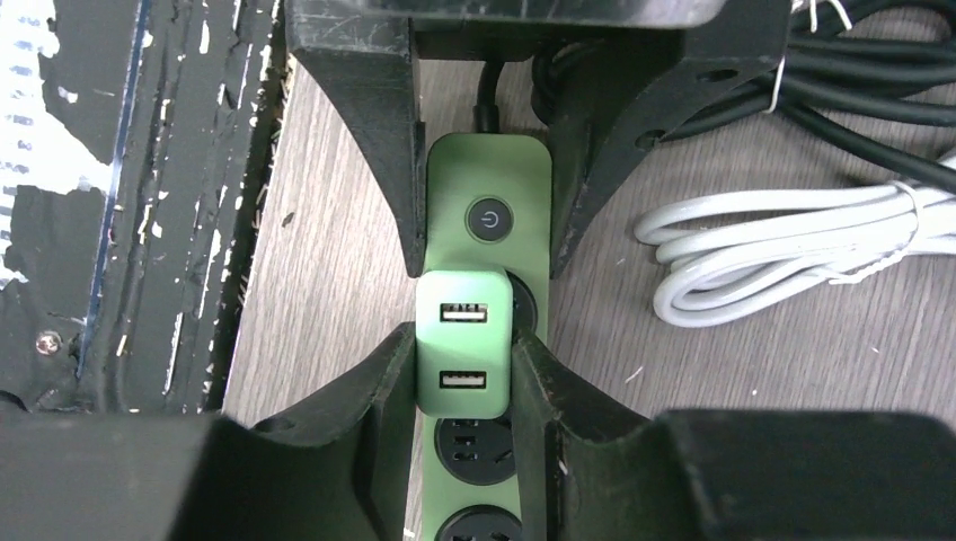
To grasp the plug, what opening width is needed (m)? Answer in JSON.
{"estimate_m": 0.024}
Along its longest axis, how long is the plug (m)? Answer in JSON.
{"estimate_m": 0.039}
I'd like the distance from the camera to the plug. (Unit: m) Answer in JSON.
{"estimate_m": 0.129}
